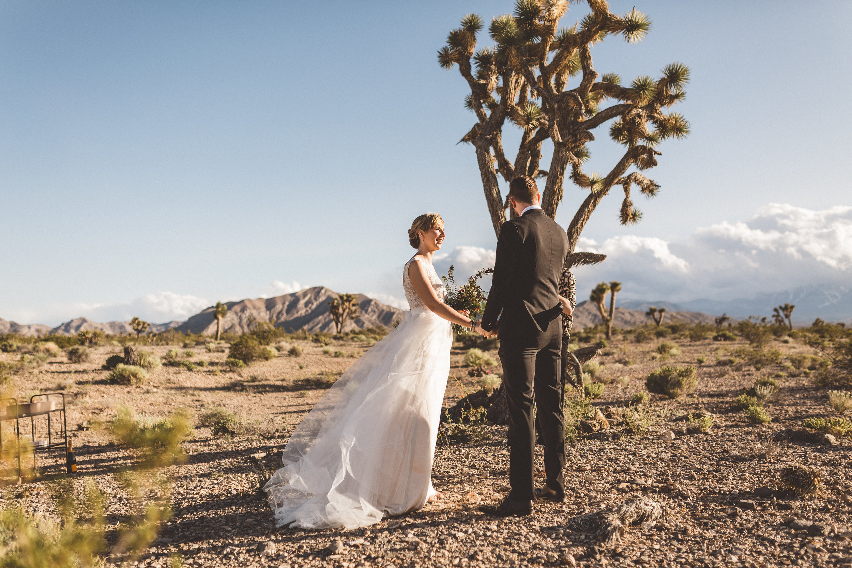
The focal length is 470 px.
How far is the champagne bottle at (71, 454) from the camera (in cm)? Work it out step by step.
Edges: (70, 440), (72, 473)
True span ≈ 38.8 cm
Span in the image = √((72 − 70)² + (473 − 440)²) = 33 px
Depth = focal length × true span / span in the image = 470 × 38.8 / 33 = 552.6 cm
